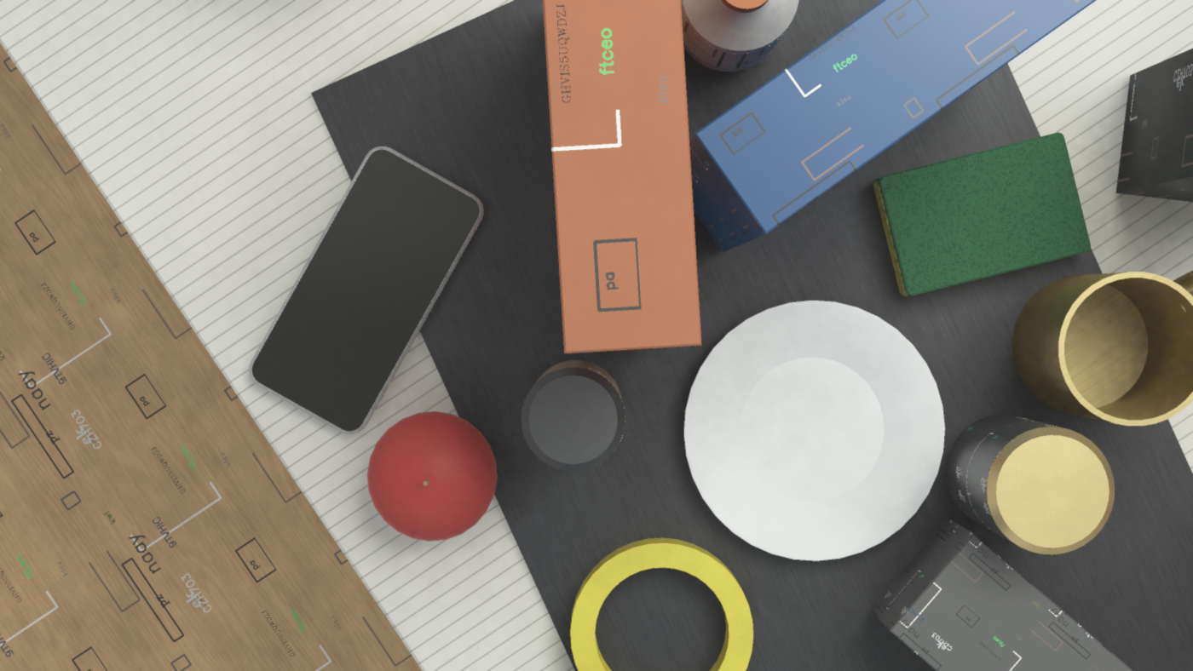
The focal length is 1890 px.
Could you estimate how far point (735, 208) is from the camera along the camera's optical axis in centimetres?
85.9

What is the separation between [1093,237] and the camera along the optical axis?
109.0 cm

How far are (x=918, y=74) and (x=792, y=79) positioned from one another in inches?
2.13

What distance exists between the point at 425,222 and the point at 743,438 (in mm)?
220

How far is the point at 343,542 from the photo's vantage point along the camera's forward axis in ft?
3.586

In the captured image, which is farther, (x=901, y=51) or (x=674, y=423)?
(x=674, y=423)

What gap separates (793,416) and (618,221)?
35.5cm

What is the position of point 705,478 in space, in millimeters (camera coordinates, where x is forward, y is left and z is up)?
(1074, -62, -82)

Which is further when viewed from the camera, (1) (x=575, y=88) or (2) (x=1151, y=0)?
(2) (x=1151, y=0)

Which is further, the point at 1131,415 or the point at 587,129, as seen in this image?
the point at 1131,415

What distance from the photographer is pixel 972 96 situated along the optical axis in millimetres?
1086

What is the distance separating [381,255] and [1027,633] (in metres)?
0.416

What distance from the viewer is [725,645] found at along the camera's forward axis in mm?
1079

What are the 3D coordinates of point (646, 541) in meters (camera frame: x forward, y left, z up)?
(1.081, -0.029, -0.118)

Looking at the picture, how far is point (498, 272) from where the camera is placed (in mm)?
1088

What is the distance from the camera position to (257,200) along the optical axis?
1090 millimetres

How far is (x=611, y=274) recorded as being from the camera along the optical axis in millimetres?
759
